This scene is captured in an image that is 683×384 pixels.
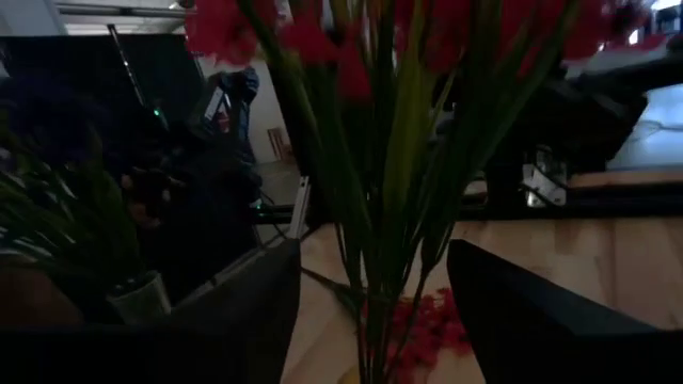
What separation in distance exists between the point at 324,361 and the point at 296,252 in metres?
0.307

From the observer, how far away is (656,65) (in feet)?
2.302

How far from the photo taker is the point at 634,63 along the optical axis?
743 millimetres

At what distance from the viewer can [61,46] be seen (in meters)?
1.864

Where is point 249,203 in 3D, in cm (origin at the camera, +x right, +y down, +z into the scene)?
(-24.0, 2.3, 87.7)

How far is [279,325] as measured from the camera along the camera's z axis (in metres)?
0.082

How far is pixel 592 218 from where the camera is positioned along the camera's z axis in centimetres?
48.6

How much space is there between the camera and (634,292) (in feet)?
1.110

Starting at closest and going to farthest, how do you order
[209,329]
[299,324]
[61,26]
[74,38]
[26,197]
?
1. [209,329]
2. [26,197]
3. [299,324]
4. [74,38]
5. [61,26]

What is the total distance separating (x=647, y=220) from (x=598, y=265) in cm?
12.9

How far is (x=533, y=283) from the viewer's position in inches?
2.97

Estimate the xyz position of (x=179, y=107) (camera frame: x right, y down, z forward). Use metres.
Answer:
(-1.122, -0.592, 2.355)

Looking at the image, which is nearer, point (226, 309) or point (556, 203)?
point (226, 309)

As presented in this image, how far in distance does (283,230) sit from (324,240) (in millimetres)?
157

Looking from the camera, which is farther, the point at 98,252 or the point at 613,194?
the point at 613,194

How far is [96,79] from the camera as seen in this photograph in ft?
6.470

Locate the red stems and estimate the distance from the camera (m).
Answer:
(372, 213), 0.114 m

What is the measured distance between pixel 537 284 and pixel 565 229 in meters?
0.482
